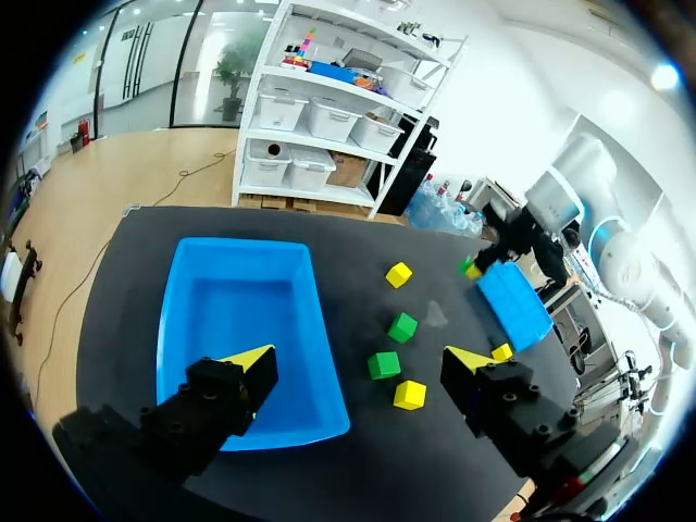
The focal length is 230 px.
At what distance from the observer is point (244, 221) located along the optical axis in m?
0.37

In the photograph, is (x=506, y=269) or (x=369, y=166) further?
(x=369, y=166)

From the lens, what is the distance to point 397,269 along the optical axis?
0.40 m

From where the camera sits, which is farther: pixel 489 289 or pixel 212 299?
pixel 489 289

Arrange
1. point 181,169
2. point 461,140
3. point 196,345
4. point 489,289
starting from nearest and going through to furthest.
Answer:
1. point 196,345
2. point 489,289
3. point 181,169
4. point 461,140

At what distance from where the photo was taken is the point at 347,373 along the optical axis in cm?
27.3

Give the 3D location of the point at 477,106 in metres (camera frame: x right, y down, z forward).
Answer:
(1.190, -1.598, 1.643)

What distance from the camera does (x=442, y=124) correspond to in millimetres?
1746

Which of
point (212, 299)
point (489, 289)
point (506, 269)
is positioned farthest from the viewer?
point (506, 269)

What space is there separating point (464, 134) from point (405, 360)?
2.36 metres

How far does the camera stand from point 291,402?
21.9cm

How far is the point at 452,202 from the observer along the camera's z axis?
1.88m

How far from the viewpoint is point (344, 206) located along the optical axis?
6.207 ft

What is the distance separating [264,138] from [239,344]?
131.0 centimetres

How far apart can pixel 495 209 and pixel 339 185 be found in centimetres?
157.2

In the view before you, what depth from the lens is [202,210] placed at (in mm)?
344

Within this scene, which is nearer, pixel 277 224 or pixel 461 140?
pixel 277 224

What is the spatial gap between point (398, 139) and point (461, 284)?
60.13 inches

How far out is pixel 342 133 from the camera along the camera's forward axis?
1.31 m

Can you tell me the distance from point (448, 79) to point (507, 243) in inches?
58.53

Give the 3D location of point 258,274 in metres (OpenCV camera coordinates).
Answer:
(-0.138, 0.012, 0.293)

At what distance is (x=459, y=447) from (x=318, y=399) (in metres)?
0.23

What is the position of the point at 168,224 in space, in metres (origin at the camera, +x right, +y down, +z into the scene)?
(-0.330, -0.071, 0.289)
